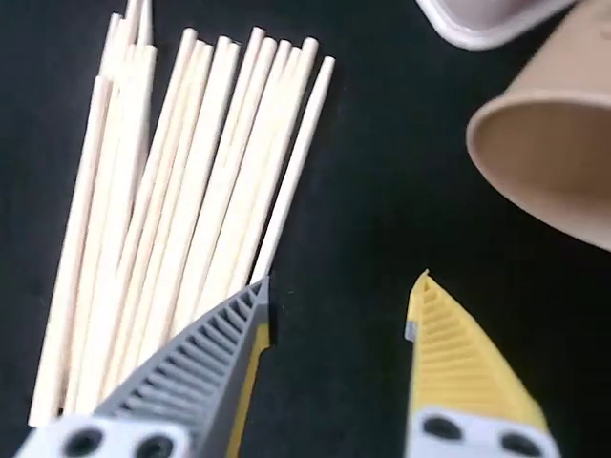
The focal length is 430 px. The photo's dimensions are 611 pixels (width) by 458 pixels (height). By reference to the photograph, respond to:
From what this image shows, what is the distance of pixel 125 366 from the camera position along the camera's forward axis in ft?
0.60

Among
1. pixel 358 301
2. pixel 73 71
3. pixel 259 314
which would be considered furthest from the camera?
pixel 73 71

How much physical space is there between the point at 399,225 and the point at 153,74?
0.438ft

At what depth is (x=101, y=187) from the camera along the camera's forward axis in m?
0.20

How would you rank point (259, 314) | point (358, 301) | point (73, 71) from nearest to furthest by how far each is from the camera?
point (259, 314), point (358, 301), point (73, 71)

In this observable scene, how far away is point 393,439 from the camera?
0.15m

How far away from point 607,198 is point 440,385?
0.10 m

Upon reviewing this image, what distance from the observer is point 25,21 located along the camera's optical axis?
0.23 m

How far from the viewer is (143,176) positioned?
0.19 m

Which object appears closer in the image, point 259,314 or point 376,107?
point 259,314

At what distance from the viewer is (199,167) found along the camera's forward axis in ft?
0.61

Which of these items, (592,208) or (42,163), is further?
(42,163)

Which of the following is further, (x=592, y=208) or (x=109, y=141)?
(x=109, y=141)

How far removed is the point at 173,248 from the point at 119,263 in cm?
2.6

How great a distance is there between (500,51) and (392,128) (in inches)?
1.88

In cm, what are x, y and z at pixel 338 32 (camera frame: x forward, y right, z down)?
(18.1, 1.8, -7.9)

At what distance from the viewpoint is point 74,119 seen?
0.699 ft

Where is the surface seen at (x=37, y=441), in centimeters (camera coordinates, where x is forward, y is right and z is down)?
(7.0, -4.2, 3.5)

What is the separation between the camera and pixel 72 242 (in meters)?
0.20

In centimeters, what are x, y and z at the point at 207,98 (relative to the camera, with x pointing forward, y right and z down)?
(19.0, -3.8, -5.4)

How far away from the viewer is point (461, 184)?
15.9 centimetres

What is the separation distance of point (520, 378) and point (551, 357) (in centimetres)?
1.2

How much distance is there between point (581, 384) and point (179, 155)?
0.17 meters
